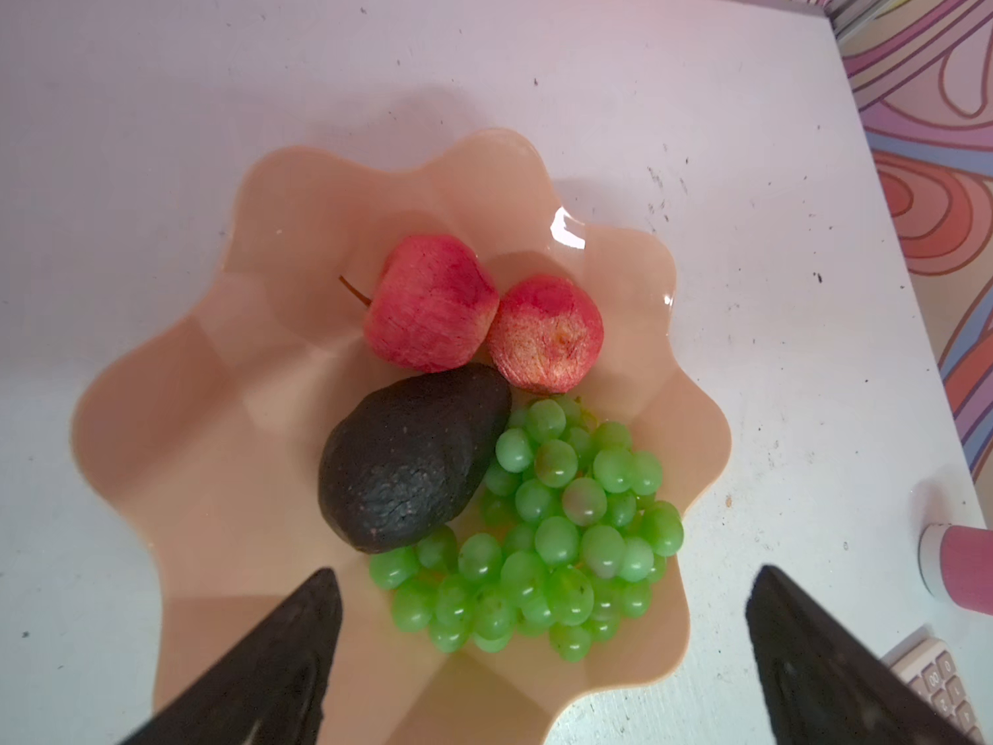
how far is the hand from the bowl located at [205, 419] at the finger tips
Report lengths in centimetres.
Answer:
I estimate 14.0cm.
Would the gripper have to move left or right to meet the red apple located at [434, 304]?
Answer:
Confirmed: left.
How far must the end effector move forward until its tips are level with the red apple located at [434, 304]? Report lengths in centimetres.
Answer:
That'd be 10.3cm.
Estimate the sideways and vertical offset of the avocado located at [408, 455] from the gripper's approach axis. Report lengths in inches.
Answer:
The gripper should go 2.0in left and 1.0in down.
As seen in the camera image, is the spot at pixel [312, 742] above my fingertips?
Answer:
No.
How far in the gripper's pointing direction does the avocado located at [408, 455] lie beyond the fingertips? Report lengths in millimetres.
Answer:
I'd say 75mm.
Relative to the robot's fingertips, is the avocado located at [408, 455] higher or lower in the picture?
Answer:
The avocado located at [408, 455] is higher in the picture.
